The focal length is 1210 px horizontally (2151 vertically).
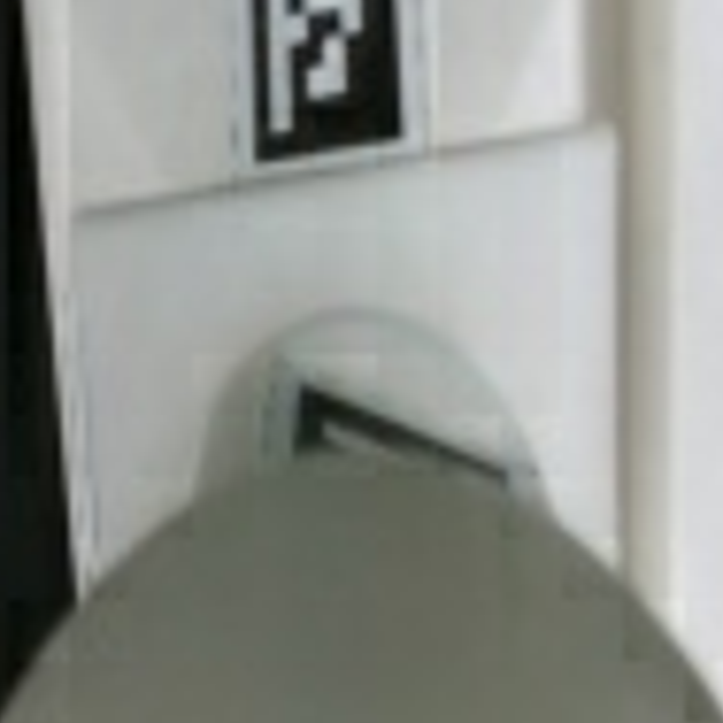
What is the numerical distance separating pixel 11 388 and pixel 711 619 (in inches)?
4.19

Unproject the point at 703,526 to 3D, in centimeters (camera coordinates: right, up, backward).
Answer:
(4.6, -1.3, -16.7)

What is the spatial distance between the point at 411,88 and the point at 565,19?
0.87 inches

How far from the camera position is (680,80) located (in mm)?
159

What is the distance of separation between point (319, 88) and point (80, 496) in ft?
0.169

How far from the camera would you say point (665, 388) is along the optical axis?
16.6cm

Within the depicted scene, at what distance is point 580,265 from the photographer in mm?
127

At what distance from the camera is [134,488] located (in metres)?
0.127

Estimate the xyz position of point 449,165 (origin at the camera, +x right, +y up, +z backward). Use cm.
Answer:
(0.9, 1.1, -12.5)

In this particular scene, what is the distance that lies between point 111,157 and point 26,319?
2.6 centimetres

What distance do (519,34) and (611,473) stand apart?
0.050 m

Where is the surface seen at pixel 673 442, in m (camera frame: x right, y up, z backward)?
(0.041, -0.006, -0.166)

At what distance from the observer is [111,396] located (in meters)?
0.126

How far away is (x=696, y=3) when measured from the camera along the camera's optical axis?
15.7 cm

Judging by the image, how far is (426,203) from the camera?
125 mm

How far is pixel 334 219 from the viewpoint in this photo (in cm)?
12.5

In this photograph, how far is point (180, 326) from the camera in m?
0.126
